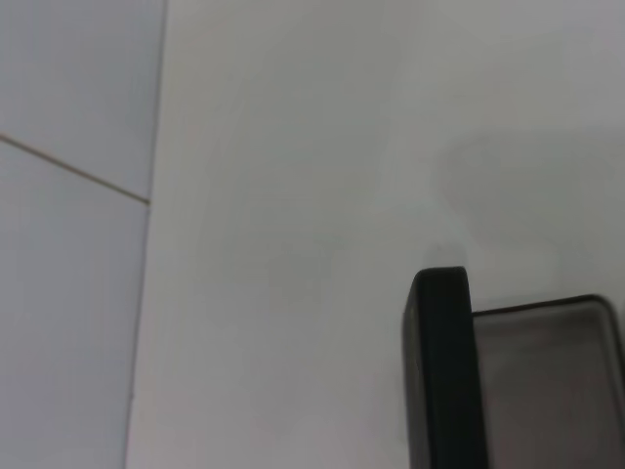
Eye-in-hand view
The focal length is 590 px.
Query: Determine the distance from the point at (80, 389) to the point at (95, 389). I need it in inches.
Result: It's about 0.4 inches.
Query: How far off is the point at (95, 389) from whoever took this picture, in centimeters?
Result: Looks like 37.8 centimeters.
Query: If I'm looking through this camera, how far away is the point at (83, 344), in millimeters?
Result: Roughly 373 millimeters.
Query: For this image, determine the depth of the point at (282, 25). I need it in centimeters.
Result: Looks like 42.7 centimeters.
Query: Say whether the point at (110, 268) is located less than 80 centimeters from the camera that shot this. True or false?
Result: true
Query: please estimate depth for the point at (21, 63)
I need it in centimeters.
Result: Close to 37.3 centimeters.
